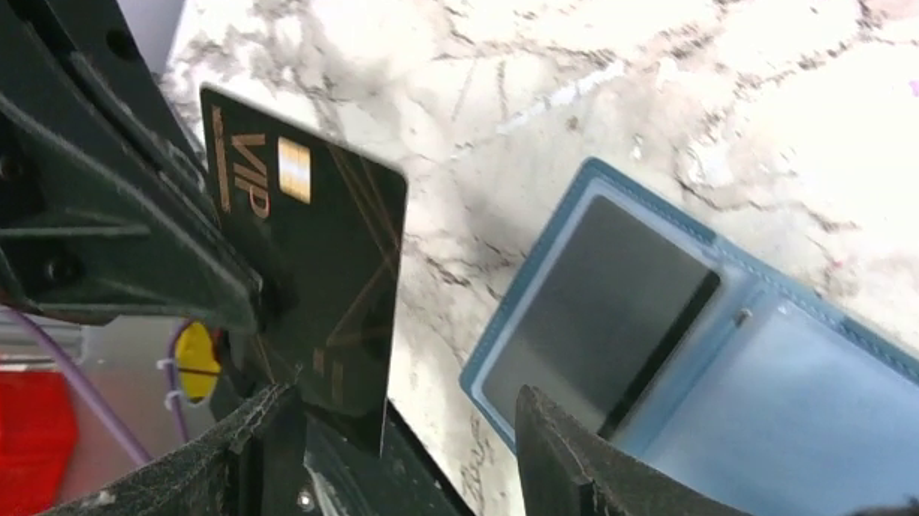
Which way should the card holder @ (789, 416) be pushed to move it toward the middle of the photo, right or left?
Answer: left
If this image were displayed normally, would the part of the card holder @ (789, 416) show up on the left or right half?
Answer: right
